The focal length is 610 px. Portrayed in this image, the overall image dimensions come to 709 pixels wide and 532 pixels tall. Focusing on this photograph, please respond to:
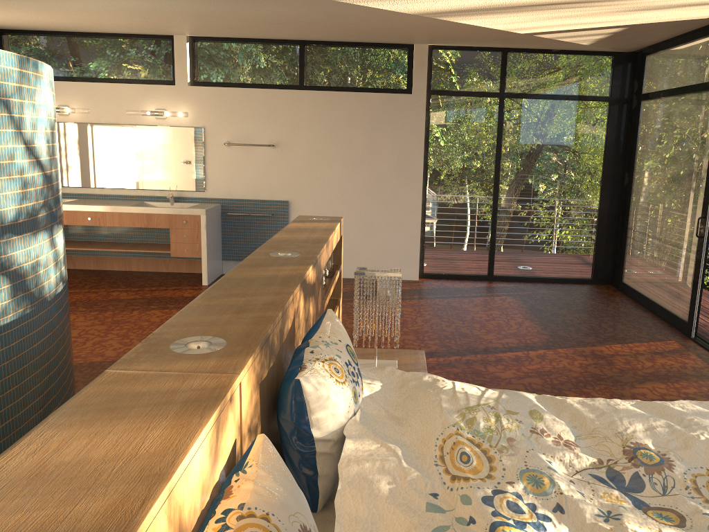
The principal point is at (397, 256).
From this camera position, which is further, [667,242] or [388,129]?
[388,129]

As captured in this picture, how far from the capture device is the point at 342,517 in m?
1.49

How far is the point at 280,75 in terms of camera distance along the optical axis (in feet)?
21.0

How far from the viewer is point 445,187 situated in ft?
21.8

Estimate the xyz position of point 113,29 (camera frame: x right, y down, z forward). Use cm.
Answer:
(-256, -205, 551)

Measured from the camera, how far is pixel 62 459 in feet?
3.34

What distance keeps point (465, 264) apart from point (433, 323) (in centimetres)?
177

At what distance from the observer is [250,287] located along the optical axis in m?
2.21

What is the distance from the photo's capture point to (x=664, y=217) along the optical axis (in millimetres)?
5561

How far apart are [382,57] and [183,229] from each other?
2.68 metres

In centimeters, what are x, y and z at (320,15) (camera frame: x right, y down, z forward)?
(-40, -127, 322)

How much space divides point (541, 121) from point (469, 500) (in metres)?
5.55

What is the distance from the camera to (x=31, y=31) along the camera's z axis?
6283mm

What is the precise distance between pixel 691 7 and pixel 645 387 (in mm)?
2428

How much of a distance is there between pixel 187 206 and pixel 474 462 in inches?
216

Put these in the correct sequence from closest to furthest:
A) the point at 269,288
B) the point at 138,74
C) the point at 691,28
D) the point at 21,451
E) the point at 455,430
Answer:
the point at 21,451, the point at 455,430, the point at 269,288, the point at 691,28, the point at 138,74

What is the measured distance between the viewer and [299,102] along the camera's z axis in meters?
6.36

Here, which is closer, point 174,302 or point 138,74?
point 174,302

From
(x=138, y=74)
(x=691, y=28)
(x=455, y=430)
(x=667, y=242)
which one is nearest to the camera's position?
(x=455, y=430)

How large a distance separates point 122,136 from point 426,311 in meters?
3.70

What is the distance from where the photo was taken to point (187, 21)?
403cm

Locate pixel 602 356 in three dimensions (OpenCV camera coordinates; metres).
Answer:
(1.51, 0.73, 4.50)

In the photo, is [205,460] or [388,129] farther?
[388,129]
